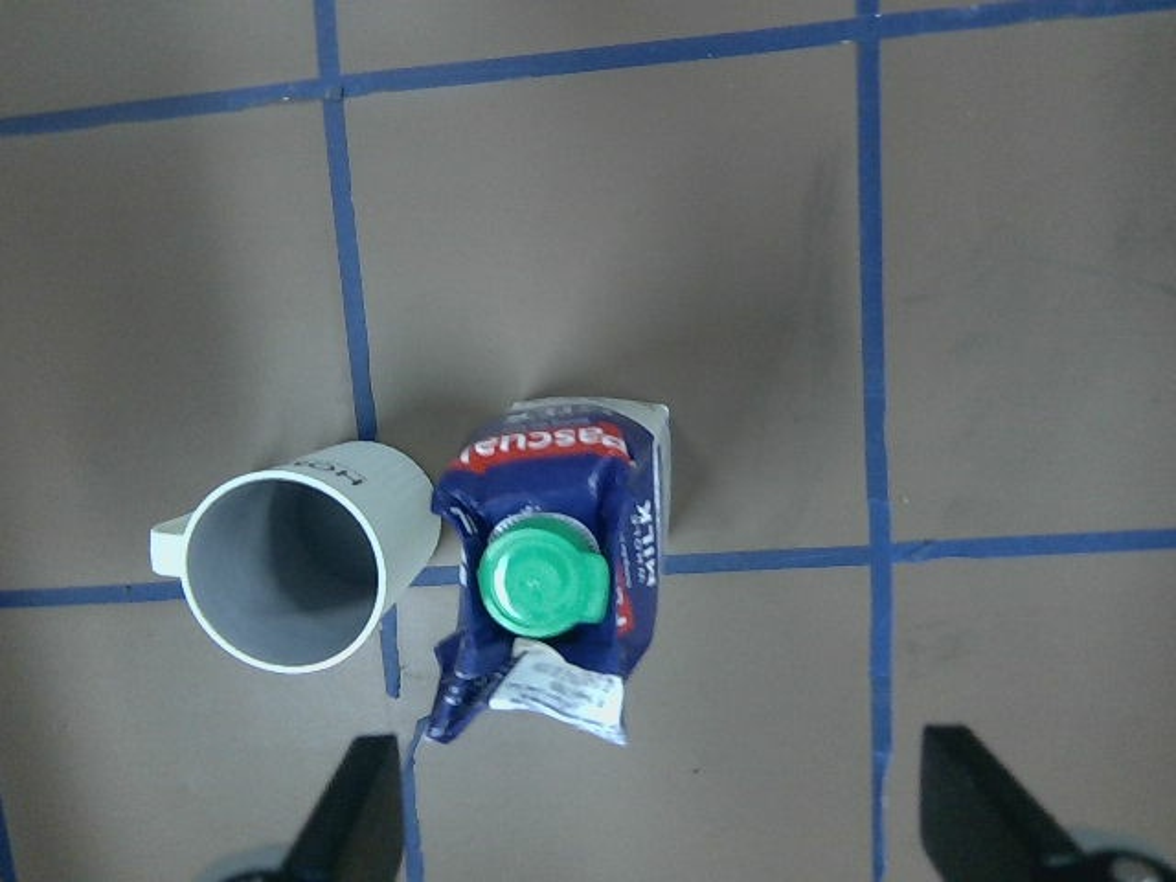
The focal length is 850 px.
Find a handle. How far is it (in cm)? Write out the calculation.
Position in the image: (169, 546)
Opposite edges: (164, 573), (171, 521)
Size in pixels = sqrt((171 - 164)**2 + (573 - 521)**2) = 52 px
Actual size ~ 2.2 cm
Depth = focal length * actual size / size in pixels = 850 * 2.2 / 52 = 36.0 cm
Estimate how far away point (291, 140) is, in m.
0.395
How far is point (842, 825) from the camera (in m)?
0.429
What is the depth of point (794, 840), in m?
0.433
